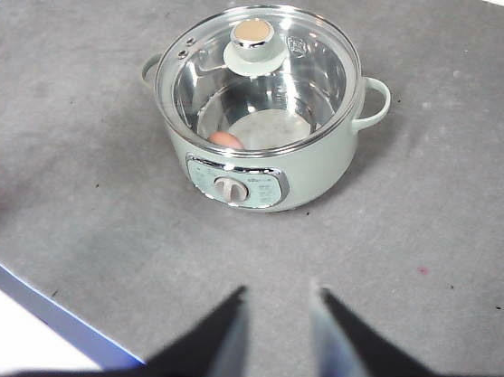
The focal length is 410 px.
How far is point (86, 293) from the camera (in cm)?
50.2
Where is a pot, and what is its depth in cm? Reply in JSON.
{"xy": [260, 88], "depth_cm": 57.0}
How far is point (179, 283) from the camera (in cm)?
50.1
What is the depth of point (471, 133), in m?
0.578
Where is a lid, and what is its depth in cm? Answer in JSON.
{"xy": [266, 108], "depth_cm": 58.5}
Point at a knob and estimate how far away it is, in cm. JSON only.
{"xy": [232, 190], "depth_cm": 45.8}
